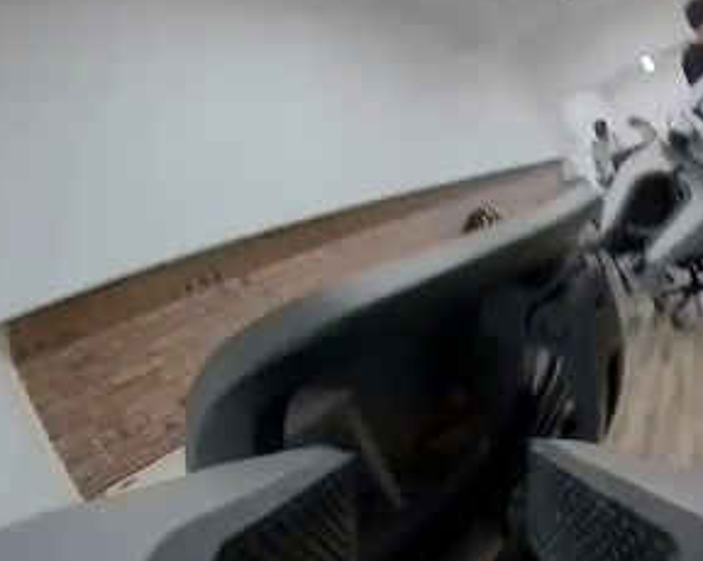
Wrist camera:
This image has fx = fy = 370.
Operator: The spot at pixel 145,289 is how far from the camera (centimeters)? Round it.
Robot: 155 cm
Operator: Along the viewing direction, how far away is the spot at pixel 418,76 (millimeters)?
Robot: 2772 mm
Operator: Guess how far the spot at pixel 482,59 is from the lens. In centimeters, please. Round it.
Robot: 357 cm
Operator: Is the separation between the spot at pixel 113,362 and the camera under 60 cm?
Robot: no
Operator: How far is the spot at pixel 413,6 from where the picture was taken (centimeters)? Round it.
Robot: 296 cm
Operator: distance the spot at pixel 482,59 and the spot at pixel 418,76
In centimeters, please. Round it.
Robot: 145 cm
